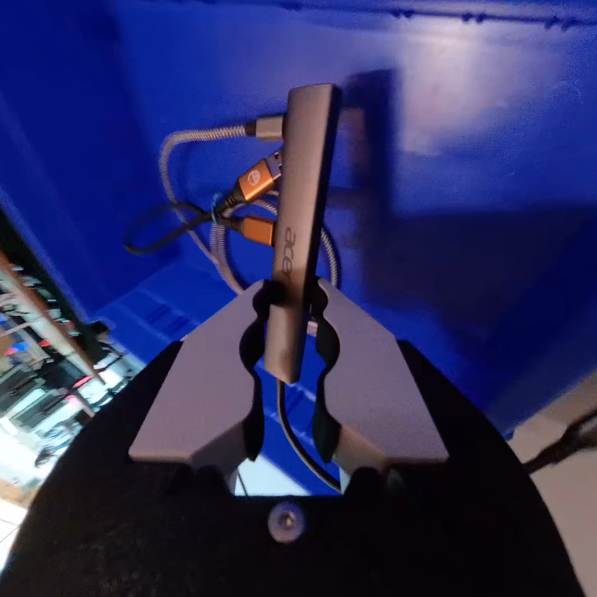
Is pixel 114,8 or is pixel 521,300 the farther one from the camera? Answer in a sentence.
Answer: I think pixel 114,8.
does pixel 116,143 sit further than 0.1 metres away from the lens
Answer: yes
Measure the straight-line distance from pixel 521,300 to pixel 356,71. Tell me briefly.
Answer: 0.12 metres or so.
Please report the distance between the lens and pixel 424,110. Answer in a sentence.
Answer: It's roughly 0.13 metres from the lens.
How far is pixel 114,8 to pixel 424,110? Tell me briefly.
Answer: Straight line: 0.19 metres.
Along the viewing direction, how far away is pixel 517,134? Tell me briefly.
Answer: About 0.12 metres.
